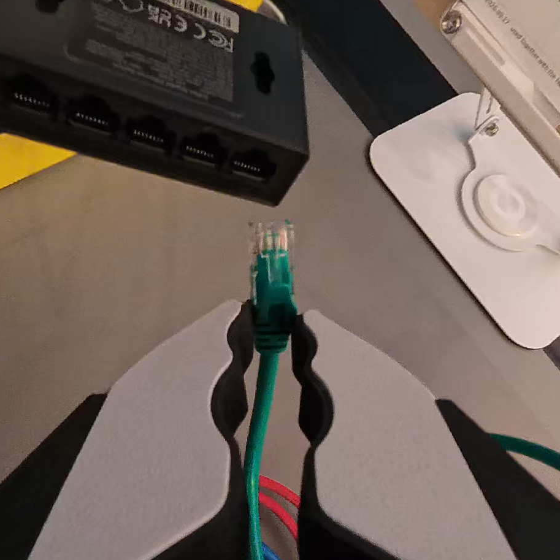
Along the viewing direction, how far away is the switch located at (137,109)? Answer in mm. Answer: 127
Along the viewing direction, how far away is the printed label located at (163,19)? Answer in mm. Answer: 142
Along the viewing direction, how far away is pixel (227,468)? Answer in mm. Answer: 77
